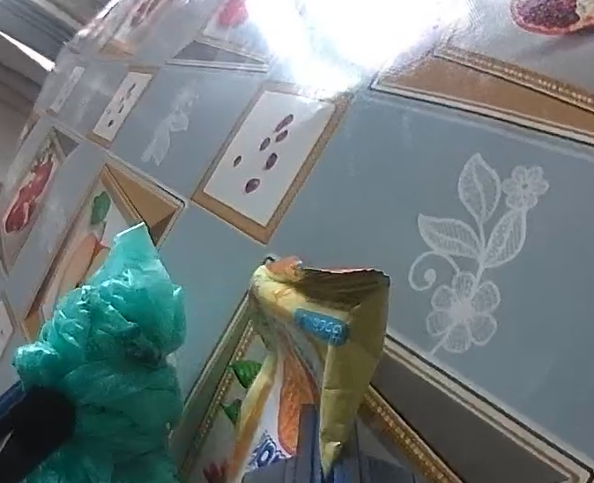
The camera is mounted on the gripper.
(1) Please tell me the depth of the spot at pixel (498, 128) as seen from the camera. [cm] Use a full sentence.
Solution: From the viewpoint of this photo, the spot at pixel (498, 128) is 15.0 centimeters away.
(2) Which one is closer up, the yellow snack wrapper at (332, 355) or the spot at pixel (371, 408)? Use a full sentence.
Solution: In the depth comparison of the yellow snack wrapper at (332, 355) and the spot at pixel (371, 408), the closer one is the yellow snack wrapper at (332, 355).
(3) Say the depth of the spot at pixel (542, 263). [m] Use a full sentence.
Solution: Seen from the camera, the spot at pixel (542, 263) lies at a depth of 0.124 meters.
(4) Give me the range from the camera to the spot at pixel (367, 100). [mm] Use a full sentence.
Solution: The spot at pixel (367, 100) is at a depth of 193 millimeters.
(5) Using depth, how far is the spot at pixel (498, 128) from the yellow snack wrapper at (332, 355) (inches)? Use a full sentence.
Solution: The yellow snack wrapper at (332, 355) lies at a distance from the spot at pixel (498, 128) of about 3.4 inches.
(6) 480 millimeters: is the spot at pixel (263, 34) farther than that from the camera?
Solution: No
